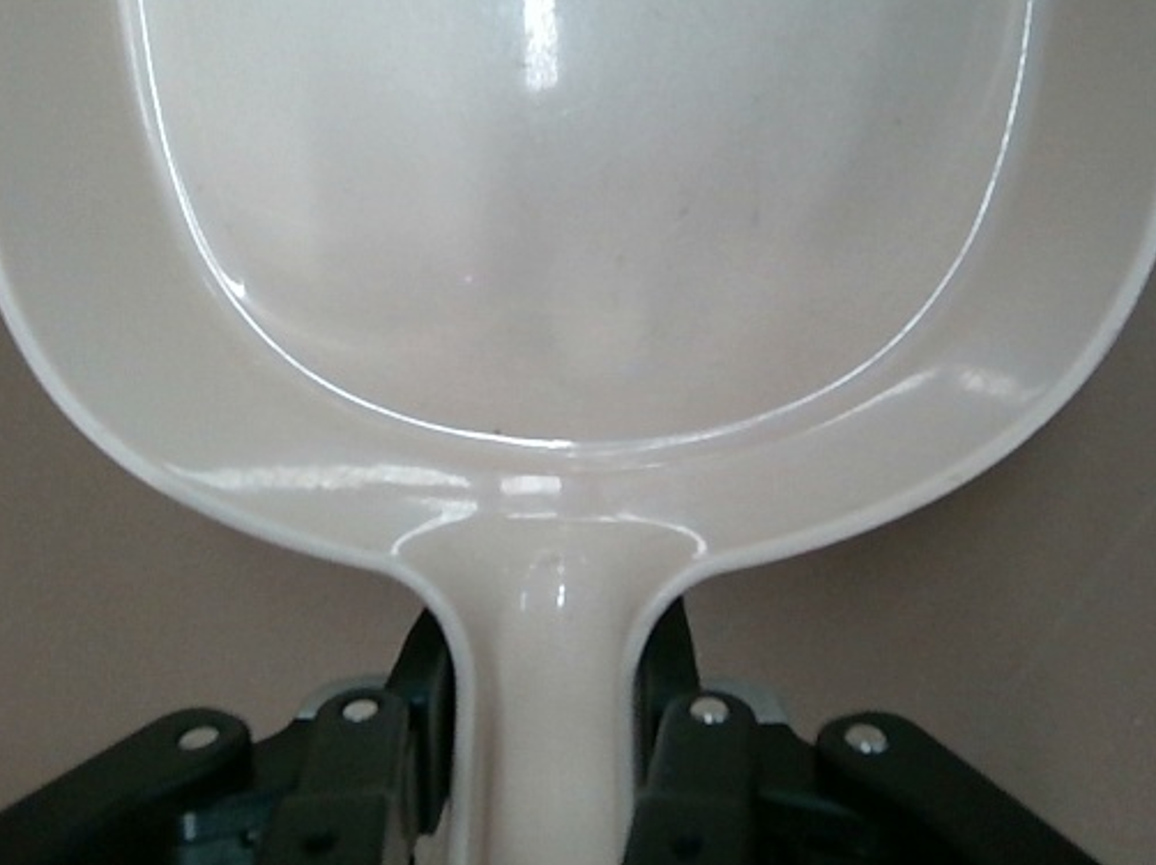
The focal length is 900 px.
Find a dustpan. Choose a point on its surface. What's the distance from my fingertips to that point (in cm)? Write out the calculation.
Where the fingertips would meet: pixel (554, 676), depth ≈ 16.4 cm
Dustpan: pixel (549, 203), depth ≈ 19.9 cm
Forward = object depth − fingertip depth = 19.9 − 16.4 = 3.5 cm
Right of the fingertips ≈ -0.3 cm
Down from the fingertips ≈ -9.2 cm
Distance = √(forward² + right² + down²) = √(3.5² + (-0.3)² + (-9.2)²) = 9.8 cm
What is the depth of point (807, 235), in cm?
19.6
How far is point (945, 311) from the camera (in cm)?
18.8
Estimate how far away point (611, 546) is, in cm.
15.5
